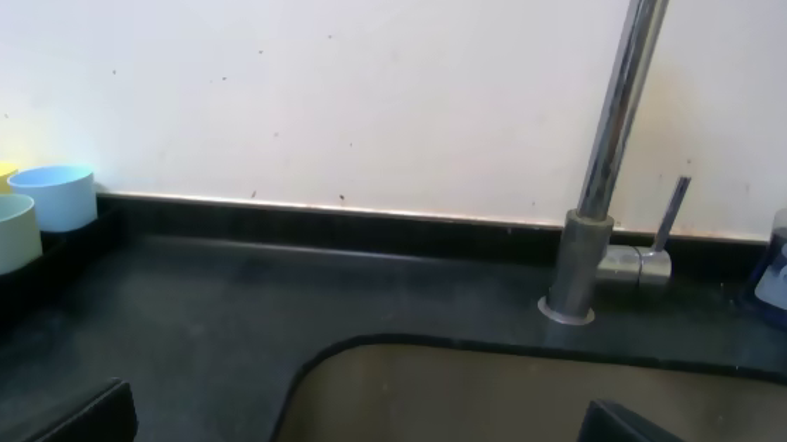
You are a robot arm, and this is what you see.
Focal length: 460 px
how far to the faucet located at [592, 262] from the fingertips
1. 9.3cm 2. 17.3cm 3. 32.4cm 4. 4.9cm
3.
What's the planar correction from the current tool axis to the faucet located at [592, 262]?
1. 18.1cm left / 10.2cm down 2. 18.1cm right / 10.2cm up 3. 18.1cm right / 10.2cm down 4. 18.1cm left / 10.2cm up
3.
